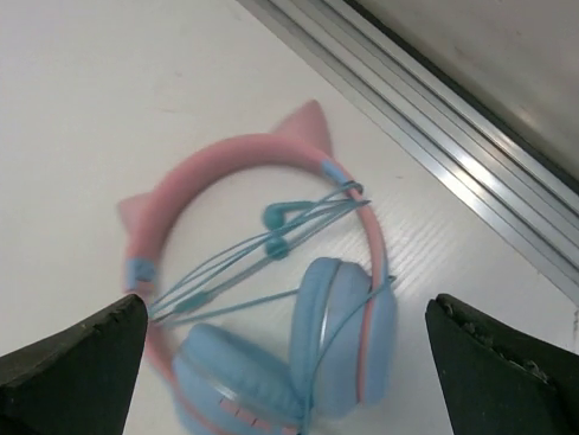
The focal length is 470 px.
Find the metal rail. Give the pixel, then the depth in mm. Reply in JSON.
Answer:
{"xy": [476, 157], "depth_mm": 311}

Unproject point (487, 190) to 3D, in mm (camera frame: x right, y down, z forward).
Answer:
(131, -18, 307)

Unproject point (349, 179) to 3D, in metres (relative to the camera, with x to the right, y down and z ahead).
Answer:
(0.040, -0.025, 0.312)

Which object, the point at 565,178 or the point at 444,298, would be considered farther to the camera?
the point at 565,178

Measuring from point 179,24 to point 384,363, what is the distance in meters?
0.299

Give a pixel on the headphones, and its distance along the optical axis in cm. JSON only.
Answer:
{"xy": [346, 334], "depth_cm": 23.5}

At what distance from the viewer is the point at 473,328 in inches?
4.39

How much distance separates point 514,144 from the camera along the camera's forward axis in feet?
1.029

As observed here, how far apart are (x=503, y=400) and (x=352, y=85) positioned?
0.903 feet

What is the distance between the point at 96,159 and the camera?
36.8cm

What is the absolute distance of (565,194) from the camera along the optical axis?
30.0 centimetres

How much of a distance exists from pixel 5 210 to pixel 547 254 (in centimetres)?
40.5

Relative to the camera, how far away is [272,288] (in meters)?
0.321

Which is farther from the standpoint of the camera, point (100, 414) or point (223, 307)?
point (223, 307)

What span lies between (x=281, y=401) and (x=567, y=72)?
246 mm

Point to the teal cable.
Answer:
(277,218)

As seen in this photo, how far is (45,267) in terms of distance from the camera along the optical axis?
361 mm

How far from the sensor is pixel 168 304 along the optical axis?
1.098 feet

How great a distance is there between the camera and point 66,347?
0.097 metres

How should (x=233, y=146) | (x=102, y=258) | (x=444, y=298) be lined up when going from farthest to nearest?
(x=102, y=258) > (x=233, y=146) > (x=444, y=298)
